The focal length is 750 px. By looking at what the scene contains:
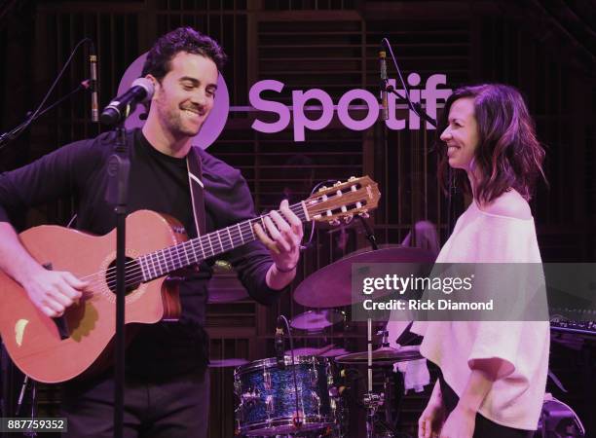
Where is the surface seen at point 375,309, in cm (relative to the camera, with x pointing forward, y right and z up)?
(529, 55, -64)

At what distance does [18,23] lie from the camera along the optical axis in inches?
244

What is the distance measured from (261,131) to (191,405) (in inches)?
155

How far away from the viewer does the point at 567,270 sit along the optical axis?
627cm

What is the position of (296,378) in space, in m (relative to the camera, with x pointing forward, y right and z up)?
(5.02, -0.01, -1.07)

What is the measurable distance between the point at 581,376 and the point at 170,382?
15.0ft

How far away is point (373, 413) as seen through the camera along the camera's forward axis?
199 inches

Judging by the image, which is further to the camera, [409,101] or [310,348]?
[310,348]

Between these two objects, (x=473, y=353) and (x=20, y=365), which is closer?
(x=473, y=353)

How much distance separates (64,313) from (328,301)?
2.22m

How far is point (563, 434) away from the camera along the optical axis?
4.83 meters

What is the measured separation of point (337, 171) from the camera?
6.43 m

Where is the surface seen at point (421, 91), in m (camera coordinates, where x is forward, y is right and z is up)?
(6.31, 1.04, 1.07)

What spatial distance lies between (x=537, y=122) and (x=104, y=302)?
15.9 ft

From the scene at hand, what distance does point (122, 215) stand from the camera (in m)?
2.24

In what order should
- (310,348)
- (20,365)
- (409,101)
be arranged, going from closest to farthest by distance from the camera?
(20,365), (409,101), (310,348)

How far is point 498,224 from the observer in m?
2.33

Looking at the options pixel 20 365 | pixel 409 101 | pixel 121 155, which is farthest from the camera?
pixel 409 101

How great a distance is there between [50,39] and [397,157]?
3.17m

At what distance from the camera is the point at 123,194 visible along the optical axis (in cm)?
223

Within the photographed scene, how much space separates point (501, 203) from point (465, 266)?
0.24 m

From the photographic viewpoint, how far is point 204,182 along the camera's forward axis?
2.92 metres
